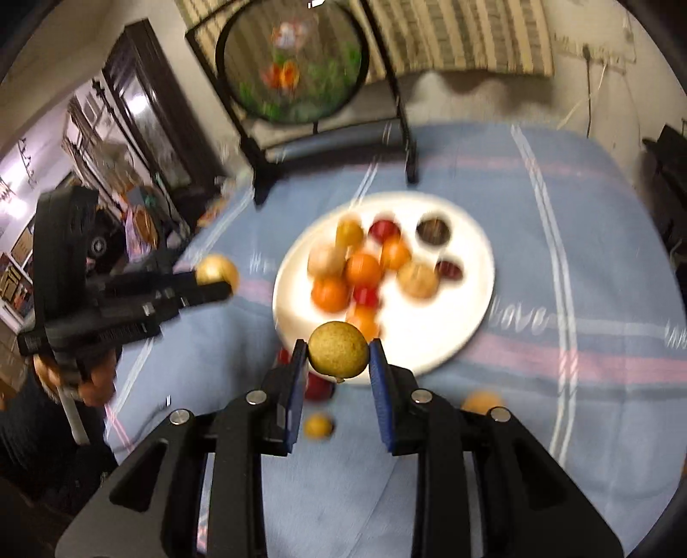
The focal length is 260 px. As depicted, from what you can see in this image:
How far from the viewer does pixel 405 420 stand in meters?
0.072

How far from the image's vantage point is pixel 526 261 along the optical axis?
250mm

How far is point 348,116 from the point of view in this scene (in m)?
1.012

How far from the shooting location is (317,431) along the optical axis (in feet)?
0.699

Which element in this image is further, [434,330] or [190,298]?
[434,330]

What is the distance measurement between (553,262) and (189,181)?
72.32 inches

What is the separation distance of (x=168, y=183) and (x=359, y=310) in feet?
6.377

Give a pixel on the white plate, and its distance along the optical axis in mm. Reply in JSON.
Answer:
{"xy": [472, 275], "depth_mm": 257}

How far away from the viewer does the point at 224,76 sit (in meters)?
0.372

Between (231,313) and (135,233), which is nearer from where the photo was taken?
(231,313)

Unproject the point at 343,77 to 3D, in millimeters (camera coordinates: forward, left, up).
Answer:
(352, -5, 346)

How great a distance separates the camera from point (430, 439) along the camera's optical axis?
5.9 cm

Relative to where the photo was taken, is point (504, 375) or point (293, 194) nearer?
point (504, 375)

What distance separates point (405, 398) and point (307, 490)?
0.200 metres

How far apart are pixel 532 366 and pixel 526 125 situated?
526 mm

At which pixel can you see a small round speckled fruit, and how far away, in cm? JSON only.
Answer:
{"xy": [338, 350], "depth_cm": 11.0}

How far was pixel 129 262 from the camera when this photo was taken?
171.2cm

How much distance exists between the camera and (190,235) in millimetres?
1822

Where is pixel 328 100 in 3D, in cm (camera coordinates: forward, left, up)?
(39.5, 2.1, 32.5)
